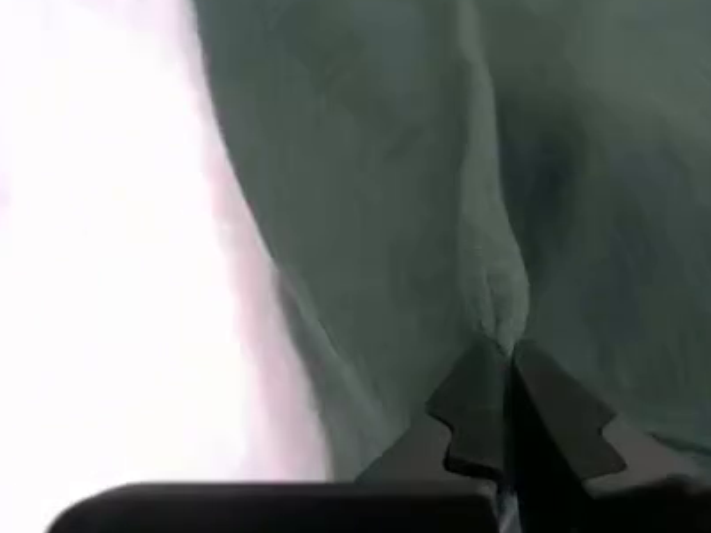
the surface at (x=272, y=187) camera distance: 9.6 in
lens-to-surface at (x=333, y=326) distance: 8.6 in
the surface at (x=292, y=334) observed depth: 8.8 in
